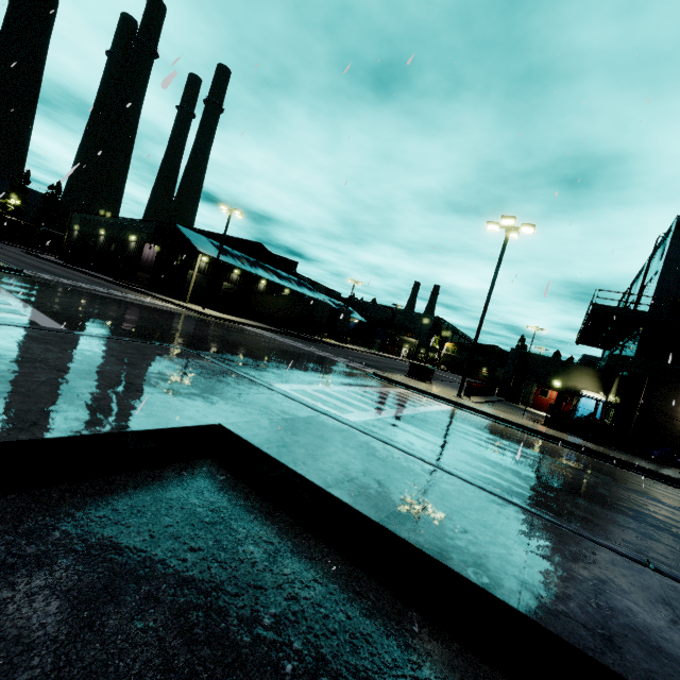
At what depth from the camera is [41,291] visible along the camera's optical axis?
1434cm

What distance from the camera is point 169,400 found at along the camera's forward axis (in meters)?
4.97

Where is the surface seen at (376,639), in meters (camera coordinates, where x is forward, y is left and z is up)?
(2.54, -0.27, -2.24)

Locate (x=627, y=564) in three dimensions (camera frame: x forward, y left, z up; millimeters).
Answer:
(3977, -3361, -2628)

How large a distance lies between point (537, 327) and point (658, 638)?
162 ft

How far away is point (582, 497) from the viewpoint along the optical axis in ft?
23.8

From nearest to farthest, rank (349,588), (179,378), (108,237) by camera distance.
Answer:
(349,588), (179,378), (108,237)

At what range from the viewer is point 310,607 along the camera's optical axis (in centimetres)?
265

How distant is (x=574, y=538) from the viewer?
14.1 feet

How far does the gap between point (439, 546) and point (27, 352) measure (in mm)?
6337

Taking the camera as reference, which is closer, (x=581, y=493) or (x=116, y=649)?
(x=116, y=649)

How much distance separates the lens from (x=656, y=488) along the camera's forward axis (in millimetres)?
10844

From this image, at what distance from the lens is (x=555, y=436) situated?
14336 mm

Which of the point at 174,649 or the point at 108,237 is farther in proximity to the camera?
the point at 108,237

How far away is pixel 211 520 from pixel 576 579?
11.8 feet

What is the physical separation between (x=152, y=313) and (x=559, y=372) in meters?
32.8

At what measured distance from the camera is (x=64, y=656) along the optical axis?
186 cm

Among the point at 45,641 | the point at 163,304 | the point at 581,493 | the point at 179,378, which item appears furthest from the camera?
the point at 163,304

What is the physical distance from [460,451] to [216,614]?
6970mm

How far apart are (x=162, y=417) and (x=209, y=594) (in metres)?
2.37

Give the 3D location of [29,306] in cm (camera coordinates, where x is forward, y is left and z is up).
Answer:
(1030, 942, 101)

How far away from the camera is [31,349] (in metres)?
5.44

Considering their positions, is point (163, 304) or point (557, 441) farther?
point (163, 304)
